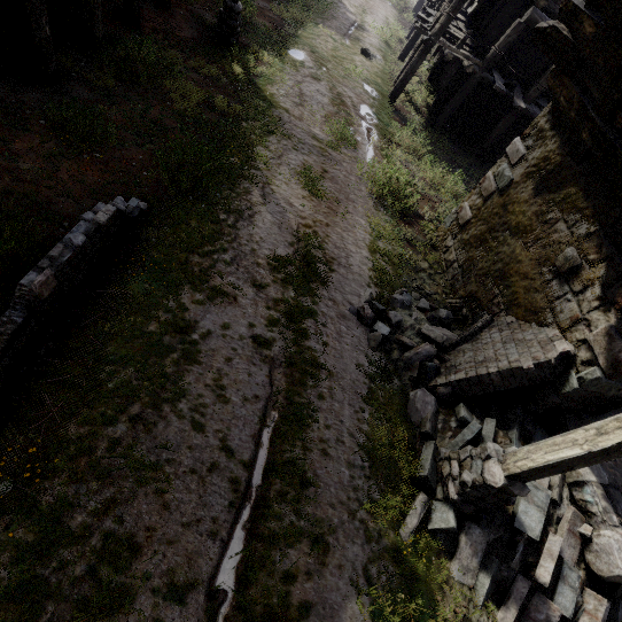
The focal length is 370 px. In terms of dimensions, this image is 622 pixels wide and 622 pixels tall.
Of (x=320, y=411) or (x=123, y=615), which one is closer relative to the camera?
(x=123, y=615)

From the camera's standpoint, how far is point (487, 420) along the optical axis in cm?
596

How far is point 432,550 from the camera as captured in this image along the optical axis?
15.6 feet

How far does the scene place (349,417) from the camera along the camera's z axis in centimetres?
540

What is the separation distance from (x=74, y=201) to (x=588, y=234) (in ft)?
27.9

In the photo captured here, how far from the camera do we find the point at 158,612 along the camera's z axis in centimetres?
326

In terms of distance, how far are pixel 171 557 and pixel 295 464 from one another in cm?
169

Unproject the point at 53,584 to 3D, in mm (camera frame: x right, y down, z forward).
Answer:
(-2232, 2375, 3105)

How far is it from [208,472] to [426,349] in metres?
4.21

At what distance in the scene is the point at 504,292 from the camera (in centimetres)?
748

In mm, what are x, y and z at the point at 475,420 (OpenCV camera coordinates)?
(2757, 1843, 6059)

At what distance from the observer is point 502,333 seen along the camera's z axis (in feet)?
22.3

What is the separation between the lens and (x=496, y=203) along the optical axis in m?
8.54

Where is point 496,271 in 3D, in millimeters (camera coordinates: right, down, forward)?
(3964, -833, 7865)

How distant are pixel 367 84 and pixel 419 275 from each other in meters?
11.6

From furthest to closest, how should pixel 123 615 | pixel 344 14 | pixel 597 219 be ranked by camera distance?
pixel 344 14, pixel 597 219, pixel 123 615

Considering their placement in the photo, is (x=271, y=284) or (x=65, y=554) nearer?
(x=65, y=554)

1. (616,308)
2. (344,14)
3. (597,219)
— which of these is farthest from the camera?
(344,14)

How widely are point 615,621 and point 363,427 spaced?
432 centimetres

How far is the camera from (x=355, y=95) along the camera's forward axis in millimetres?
14936

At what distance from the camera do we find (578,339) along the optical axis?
18.7ft

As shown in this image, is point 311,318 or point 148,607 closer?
point 148,607

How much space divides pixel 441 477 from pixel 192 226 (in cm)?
586
